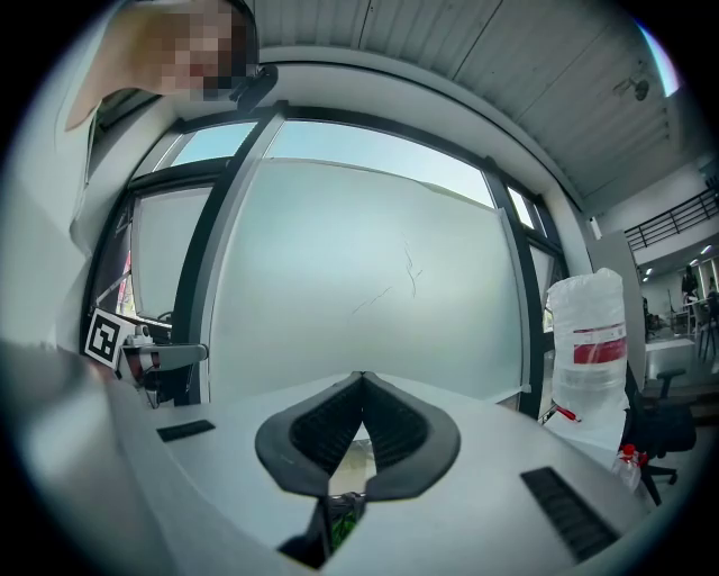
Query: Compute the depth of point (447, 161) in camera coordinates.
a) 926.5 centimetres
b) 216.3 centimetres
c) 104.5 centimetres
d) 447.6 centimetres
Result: c) 104.5 centimetres
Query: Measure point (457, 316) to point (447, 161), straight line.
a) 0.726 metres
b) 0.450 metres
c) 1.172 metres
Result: c) 1.172 metres
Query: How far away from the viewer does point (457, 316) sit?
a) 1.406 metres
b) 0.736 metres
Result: b) 0.736 metres
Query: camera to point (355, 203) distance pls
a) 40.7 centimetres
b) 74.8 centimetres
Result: b) 74.8 centimetres
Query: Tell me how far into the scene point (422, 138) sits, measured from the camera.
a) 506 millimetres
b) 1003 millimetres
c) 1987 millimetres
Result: b) 1003 millimetres
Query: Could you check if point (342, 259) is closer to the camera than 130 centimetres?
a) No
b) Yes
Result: b) Yes
